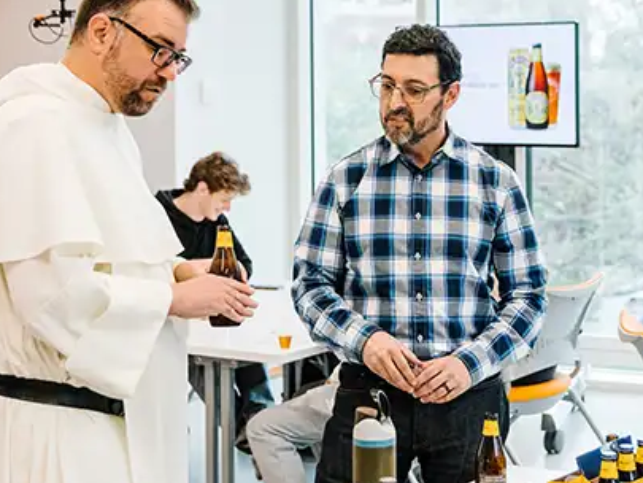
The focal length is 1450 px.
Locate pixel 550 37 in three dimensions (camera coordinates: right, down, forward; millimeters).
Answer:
(1224, -1093, 7717)

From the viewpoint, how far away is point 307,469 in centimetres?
592

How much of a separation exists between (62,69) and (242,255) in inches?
140

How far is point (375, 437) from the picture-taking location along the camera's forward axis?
295 centimetres

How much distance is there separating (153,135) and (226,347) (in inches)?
130

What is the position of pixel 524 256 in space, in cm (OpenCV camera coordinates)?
(47, 4, 336)

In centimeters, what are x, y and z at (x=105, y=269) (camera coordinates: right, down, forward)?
(-39, 5, 264)

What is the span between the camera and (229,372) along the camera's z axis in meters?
5.01

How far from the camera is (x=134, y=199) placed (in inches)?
105

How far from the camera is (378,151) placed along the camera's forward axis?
3.37m

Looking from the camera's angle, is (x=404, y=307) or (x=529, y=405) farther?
(x=529, y=405)

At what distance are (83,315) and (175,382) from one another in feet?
1.07

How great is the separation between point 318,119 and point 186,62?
6.26 m

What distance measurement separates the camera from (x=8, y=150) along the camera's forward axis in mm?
2574

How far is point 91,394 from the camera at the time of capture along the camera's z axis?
264cm

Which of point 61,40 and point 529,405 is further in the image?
point 61,40

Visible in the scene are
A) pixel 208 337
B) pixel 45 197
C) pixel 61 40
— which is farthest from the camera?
pixel 61 40

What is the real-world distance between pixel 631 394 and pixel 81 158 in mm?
5622

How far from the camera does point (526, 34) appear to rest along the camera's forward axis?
7.77 meters

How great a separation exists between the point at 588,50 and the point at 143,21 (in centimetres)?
574

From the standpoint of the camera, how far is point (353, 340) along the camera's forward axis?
10.6 ft

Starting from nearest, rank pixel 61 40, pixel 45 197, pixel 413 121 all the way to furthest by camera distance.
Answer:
1. pixel 45 197
2. pixel 413 121
3. pixel 61 40
